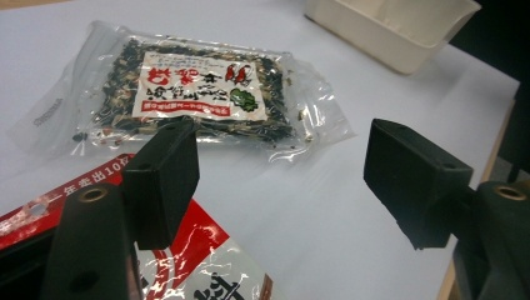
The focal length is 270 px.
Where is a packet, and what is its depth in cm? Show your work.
Pixel: (143, 79)
Edges: (54, 87), (333, 96)
Span in the image = √((333 − 54)² + (96 − 87)²) = 279 px
True span ≈ 27.3 cm
Depth = focal length × true span ÷ span in the image = 270 × 27.3 ÷ 279 = 26.4 cm
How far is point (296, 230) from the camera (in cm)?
21.1
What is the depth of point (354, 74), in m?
0.382
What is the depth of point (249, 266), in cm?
18.4
